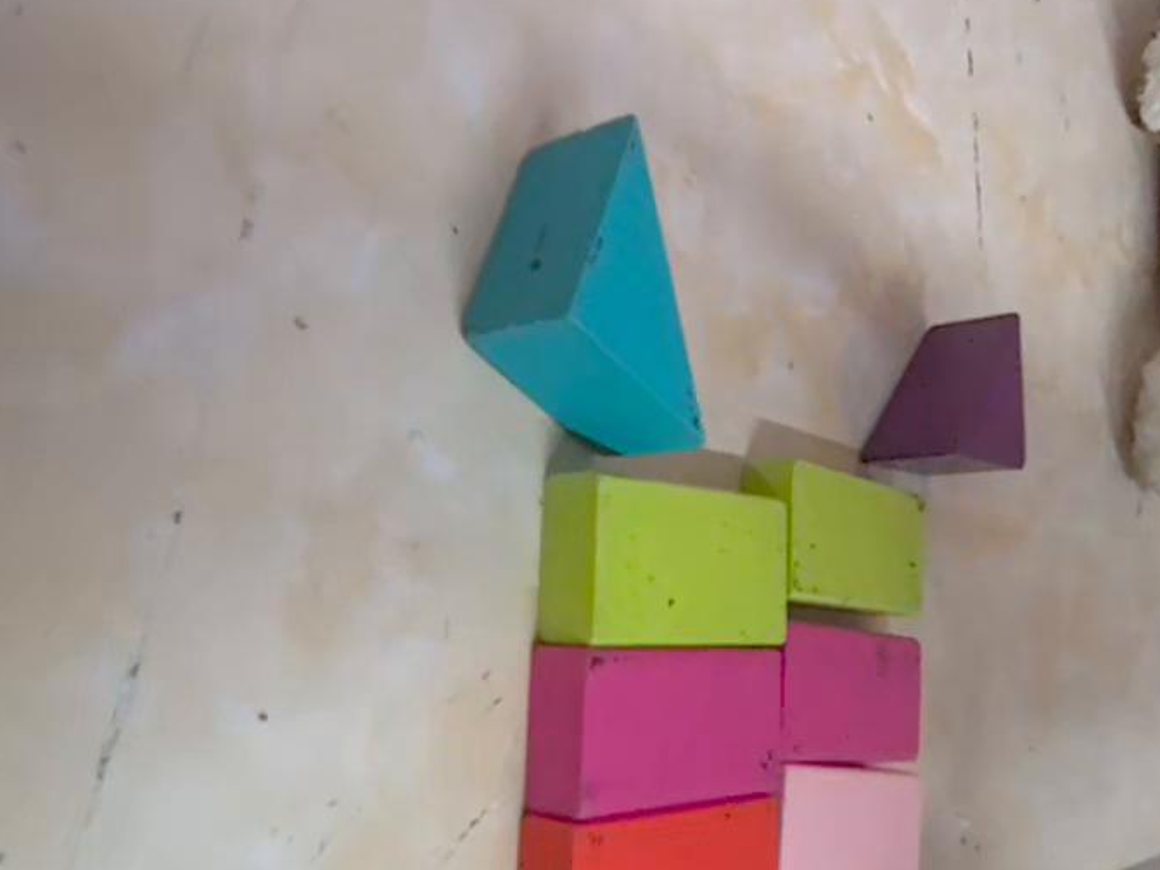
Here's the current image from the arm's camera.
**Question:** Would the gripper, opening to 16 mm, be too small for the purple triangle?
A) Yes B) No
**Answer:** A)

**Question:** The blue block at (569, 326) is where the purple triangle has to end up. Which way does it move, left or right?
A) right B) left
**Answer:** B)

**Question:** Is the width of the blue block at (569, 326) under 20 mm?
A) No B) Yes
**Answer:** A)

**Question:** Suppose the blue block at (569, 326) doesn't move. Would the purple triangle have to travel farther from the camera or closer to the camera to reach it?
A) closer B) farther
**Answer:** A)

